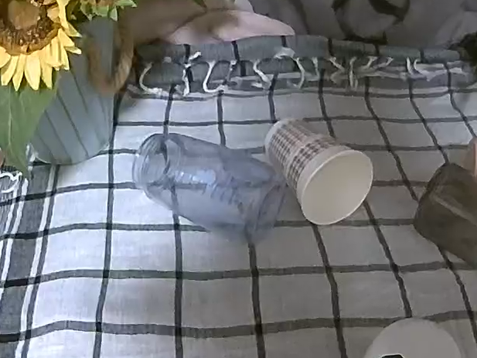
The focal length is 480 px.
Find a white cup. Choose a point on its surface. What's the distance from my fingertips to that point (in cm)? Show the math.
Where the fingertips would meet: pixel (168, 347), depth ≈ 13.1 cm
White cup: pixel (331, 175), depth ≈ 37.7 cm
Ahead = object depth - fingertip depth = 37.7 - 13.1 = 24.6 cm
Right of the fingertips ≈ 13.4 cm
Down from the fingertips ≈ -7.4 cm
Straight-line distance = sqrt(ahead^2 + right^2 + down^2) = sqrt(24.6^2 + 13.4^2 + (-7.4)^2) = 29.0 cm
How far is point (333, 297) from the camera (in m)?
0.355
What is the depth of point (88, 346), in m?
0.347
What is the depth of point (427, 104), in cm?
52.2
